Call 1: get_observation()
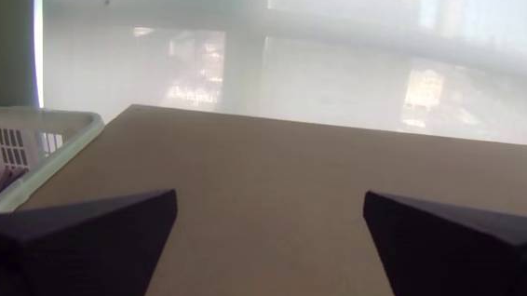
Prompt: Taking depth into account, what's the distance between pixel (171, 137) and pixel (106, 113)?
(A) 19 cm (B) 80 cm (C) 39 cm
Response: (C) 39 cm

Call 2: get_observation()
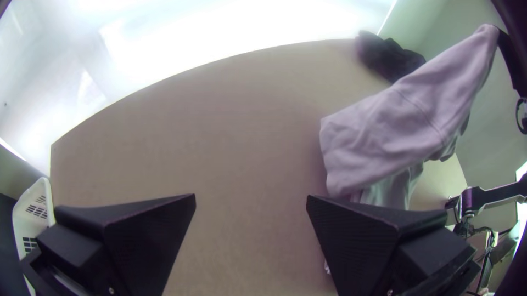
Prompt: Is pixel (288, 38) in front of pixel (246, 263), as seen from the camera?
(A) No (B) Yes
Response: (A) No

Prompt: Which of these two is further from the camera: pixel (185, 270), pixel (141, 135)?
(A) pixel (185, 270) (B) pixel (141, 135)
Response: (B) pixel (141, 135)

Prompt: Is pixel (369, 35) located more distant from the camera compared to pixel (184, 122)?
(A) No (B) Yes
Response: (B) Yes

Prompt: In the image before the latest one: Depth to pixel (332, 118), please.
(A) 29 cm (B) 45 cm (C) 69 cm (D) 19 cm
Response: (C) 69 cm

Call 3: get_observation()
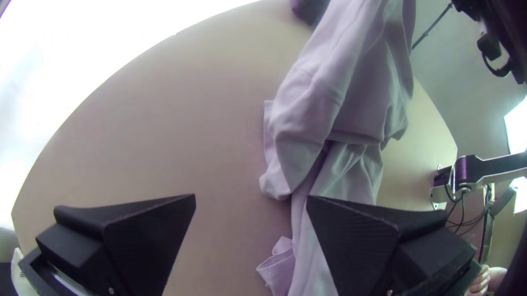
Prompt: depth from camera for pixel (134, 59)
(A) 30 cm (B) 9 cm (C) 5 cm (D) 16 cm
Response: (A) 30 cm

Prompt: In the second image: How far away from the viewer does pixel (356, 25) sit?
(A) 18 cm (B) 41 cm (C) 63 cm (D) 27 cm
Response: (C) 63 cm

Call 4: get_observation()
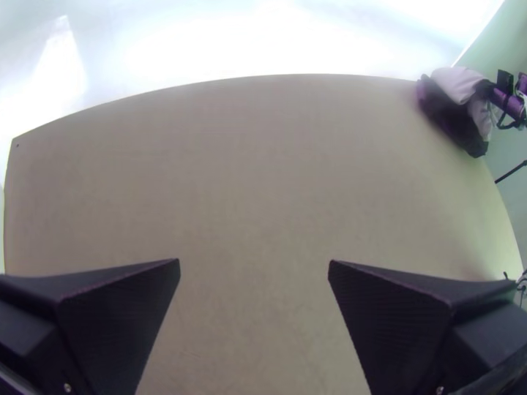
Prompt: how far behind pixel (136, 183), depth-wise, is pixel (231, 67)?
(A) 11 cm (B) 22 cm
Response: (B) 22 cm

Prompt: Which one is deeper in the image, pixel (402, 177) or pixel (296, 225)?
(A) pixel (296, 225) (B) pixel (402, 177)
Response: (B) pixel (402, 177)

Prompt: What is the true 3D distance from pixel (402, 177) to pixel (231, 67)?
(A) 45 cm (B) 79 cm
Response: (A) 45 cm

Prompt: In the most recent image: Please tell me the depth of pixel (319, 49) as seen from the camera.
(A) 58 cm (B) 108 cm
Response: (A) 58 cm

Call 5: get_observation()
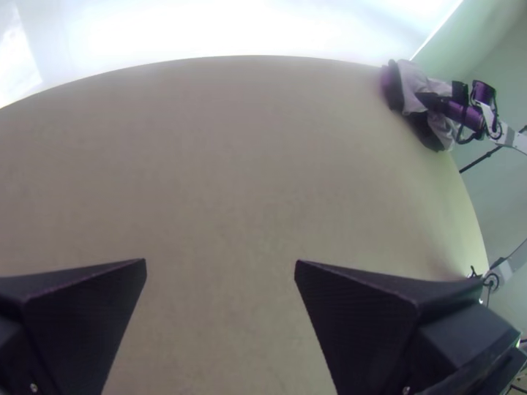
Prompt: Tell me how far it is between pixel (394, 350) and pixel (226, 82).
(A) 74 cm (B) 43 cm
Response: (B) 43 cm

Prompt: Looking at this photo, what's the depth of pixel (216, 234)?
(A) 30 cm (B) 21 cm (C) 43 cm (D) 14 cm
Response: (A) 30 cm

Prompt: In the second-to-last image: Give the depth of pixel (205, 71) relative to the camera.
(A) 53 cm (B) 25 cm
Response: (A) 53 cm

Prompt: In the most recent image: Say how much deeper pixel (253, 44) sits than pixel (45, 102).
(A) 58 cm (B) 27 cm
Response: (B) 27 cm

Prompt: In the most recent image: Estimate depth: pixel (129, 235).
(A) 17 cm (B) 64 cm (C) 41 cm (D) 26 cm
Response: (D) 26 cm

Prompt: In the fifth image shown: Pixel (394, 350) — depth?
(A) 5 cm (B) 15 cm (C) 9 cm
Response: (A) 5 cm

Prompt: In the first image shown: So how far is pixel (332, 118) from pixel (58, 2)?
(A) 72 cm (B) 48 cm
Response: (A) 72 cm

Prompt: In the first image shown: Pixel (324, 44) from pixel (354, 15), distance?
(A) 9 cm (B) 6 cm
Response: (A) 9 cm

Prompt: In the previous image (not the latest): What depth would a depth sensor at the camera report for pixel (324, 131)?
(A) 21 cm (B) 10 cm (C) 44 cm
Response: (C) 44 cm

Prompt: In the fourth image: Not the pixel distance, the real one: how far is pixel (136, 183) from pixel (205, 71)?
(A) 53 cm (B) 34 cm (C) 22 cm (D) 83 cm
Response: (B) 34 cm

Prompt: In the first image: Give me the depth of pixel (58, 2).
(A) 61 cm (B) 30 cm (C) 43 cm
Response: (A) 61 cm

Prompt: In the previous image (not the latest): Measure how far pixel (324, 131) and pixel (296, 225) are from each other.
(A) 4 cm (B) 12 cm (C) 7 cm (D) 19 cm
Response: (D) 19 cm

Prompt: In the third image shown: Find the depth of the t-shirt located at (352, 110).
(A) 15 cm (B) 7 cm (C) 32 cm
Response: (A) 15 cm

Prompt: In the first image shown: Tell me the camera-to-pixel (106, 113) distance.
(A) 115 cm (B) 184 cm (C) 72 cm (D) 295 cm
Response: (C) 72 cm

